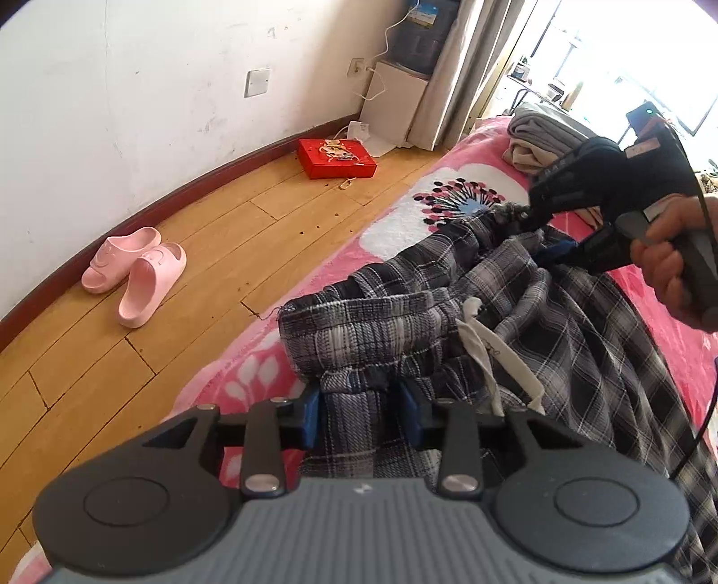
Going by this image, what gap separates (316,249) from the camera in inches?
35.04

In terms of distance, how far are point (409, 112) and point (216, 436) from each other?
143.3 centimetres

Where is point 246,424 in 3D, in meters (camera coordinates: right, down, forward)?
(-0.033, 0.033, 0.087)

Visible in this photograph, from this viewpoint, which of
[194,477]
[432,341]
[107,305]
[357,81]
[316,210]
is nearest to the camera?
[194,477]

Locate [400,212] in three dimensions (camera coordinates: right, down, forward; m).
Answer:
(0.036, -0.091, 0.314)

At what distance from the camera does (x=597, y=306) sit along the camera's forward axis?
0.834 feet

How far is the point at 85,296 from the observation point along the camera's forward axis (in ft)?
2.010

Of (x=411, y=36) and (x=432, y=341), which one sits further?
(x=411, y=36)

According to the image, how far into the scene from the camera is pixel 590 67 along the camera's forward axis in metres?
1.729

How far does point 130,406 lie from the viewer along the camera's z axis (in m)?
0.530

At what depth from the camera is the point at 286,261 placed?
0.840 meters

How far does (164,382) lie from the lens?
583 mm

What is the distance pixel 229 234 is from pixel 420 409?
2.822 feet

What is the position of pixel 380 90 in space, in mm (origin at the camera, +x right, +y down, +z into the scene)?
(76, -916, 1204)

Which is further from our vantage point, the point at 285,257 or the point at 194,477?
the point at 285,257

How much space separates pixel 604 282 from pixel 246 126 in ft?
3.275

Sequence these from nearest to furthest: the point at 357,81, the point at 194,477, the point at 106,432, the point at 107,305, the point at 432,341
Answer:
the point at 194,477
the point at 432,341
the point at 106,432
the point at 107,305
the point at 357,81

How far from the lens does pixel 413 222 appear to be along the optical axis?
29.3cm

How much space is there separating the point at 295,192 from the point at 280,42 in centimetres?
49.3

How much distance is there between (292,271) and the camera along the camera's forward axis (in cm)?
82.6

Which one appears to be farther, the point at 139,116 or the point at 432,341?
the point at 139,116

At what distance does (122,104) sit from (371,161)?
0.854 meters

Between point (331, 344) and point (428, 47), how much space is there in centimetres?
138.0
